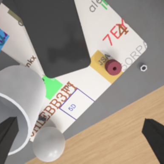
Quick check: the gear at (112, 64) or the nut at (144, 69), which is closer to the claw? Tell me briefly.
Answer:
Go with the gear.
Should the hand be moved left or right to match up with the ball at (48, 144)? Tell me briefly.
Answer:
Left for the ball at (48, 144).
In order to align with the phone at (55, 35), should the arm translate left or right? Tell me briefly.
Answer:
Left!
